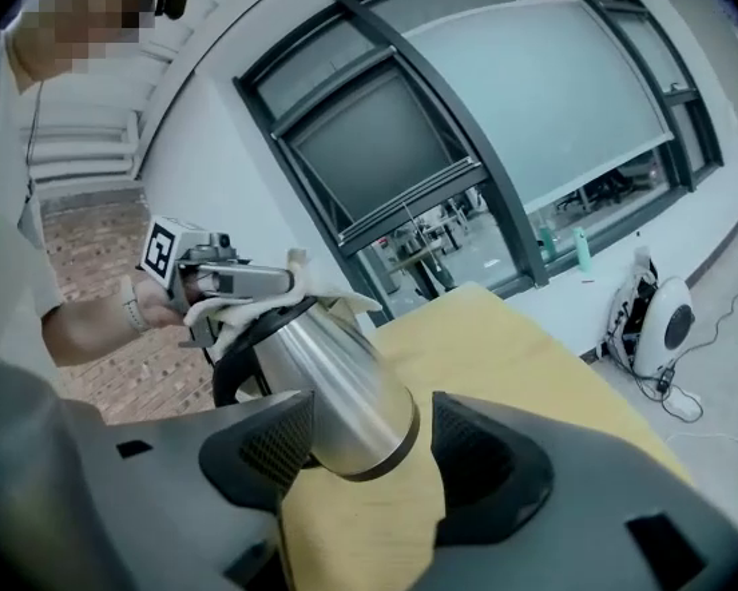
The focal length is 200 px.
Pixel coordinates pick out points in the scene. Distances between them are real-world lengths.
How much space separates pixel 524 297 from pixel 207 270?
1.18 meters

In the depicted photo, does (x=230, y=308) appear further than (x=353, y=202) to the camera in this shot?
No

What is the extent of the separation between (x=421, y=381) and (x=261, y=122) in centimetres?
158.2

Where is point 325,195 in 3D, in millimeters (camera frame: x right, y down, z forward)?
(-283, -646, 1218)

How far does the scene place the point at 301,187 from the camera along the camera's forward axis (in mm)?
1038

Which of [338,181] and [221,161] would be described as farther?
[338,181]

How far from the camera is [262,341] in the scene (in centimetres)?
16.9

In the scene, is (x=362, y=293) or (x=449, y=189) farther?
(x=362, y=293)

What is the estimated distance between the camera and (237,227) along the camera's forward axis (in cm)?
92.2

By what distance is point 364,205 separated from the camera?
124.4 centimetres

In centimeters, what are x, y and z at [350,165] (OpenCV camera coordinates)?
(-11.5, -82.0, 113.9)

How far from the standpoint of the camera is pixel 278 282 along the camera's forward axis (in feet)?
0.64

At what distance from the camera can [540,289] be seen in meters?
0.84

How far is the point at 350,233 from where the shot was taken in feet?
3.49

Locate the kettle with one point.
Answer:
[342, 400]

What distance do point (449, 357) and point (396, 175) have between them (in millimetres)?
1158

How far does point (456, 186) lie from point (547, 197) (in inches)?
19.30

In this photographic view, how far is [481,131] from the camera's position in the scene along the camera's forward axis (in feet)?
2.30
